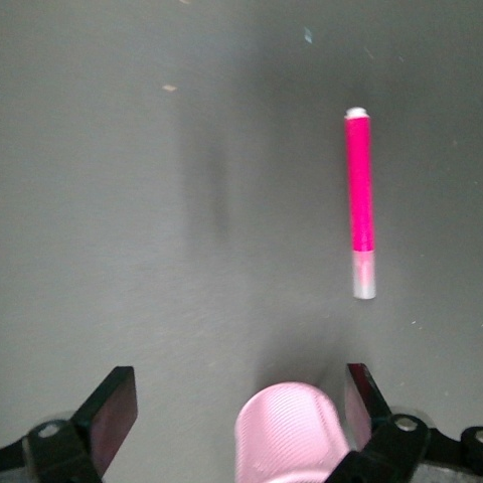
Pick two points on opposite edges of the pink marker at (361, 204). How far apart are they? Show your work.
Physical size ≈ 13.6 cm
Edges: (356, 107), (366, 297)
Size in the image = √((366 - 356)² + (297 - 107)²) = 190 px
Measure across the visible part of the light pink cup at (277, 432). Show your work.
Physical size ≈ 8.0 cm
Edges: (235, 432), (342, 432)
Size in the image = 342 - 235 = 107 px
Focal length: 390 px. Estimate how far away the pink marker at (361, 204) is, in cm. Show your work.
Distance = focal length · physical size / size in the image = 390 · 13.6 / 190 = 27.9 cm
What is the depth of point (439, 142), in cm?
28.1
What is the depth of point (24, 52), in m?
0.254
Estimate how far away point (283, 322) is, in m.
0.300
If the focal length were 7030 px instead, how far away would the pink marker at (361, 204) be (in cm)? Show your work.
Distance = focal length · physical size / size in the image = 7030 · 13.6 / 190 = 503.2 cm
